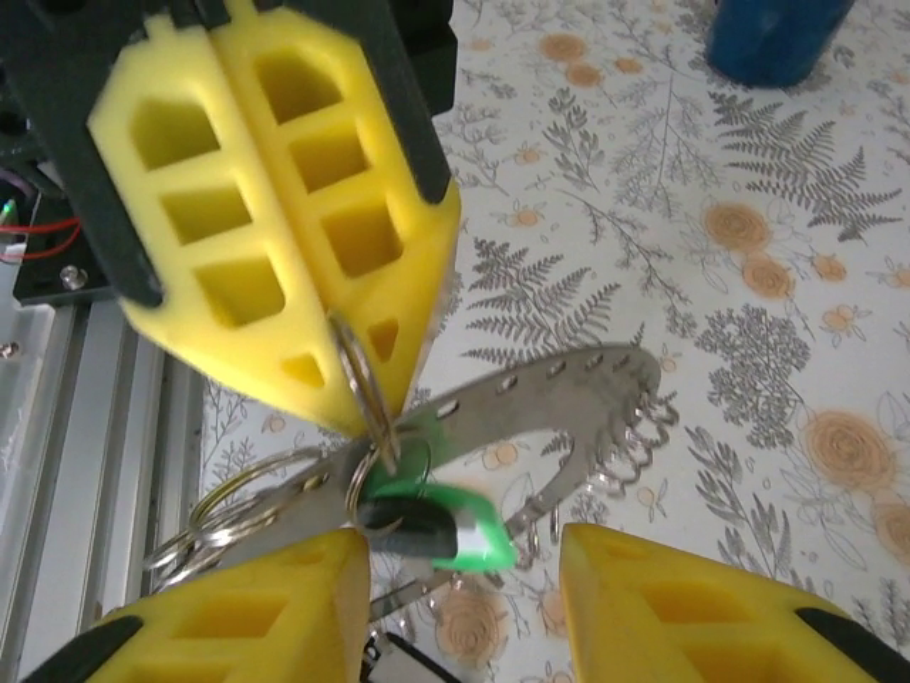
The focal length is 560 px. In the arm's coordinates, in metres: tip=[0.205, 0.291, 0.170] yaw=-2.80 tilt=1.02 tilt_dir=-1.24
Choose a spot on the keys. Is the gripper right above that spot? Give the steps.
Keys: at (448, 531)
Going straight down, the gripper lands at: (465, 564)
Error right in the image ≈ -0.003 m
Error up in the image ≈ 0.005 m
Image right, in the arm's axes = (cos(yaw), sin(yaw)) = (cos(-2.80), sin(-2.80)) = (-0.942, -0.335)
Image up, in the arm's axes = (-sin(yaw), cos(yaw)) = (0.335, -0.942)
Move = error right × image right + error up × image up = -0.003 × (-0.942, -0.335) + 0.005 × (0.335, -0.942) = (0.005, -0.004) m
Target = tip + move = (0.205, 0.291) + (0.005, -0.004) = (0.210, 0.287) m
Distance to move = √(0.005² + (-0.004)²) = 0.006 m
Lined up (within 0.02 m)? 0.006 < 0.02, so yes
